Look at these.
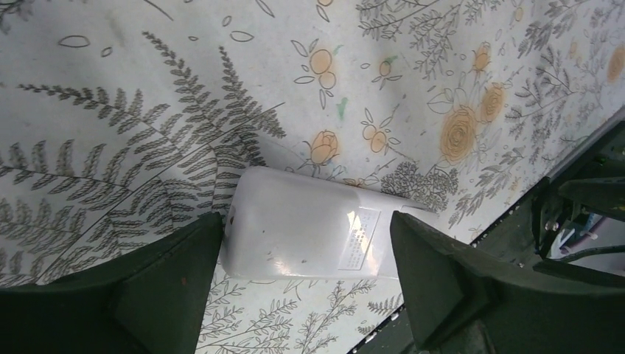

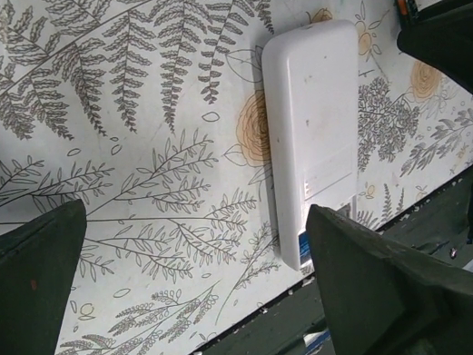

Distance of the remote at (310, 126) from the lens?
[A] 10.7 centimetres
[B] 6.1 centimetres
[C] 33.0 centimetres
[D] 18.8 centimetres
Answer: [D]
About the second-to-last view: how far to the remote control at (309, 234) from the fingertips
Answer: 1.4 centimetres.
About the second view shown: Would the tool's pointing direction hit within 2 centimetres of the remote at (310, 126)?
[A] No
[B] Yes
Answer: [A]
